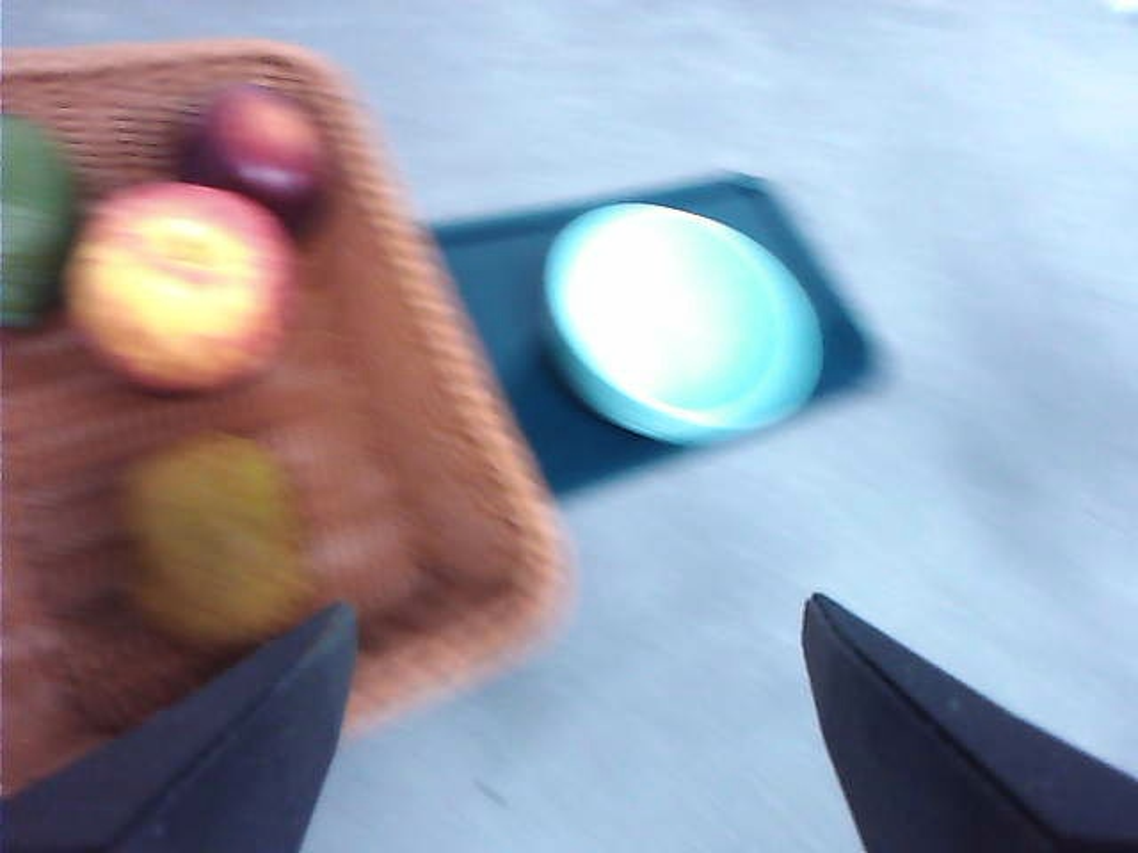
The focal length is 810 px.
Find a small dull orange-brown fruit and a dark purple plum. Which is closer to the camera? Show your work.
Small dull orange-brown fruit: pixel (216, 535), depth ≈ 25.8 cm
Dark purple plum: pixel (264, 146), depth ≈ 31.9 cm
Comparison: 25.8 < 31.9
Closer: small dull orange-brown fruit
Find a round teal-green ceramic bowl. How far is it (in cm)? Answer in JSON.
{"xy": [680, 320], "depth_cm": 42.0}
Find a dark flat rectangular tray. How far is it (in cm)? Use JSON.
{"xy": [500, 267], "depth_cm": 42.1}
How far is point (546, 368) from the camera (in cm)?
40.1
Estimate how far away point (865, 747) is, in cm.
10.1
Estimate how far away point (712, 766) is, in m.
0.334
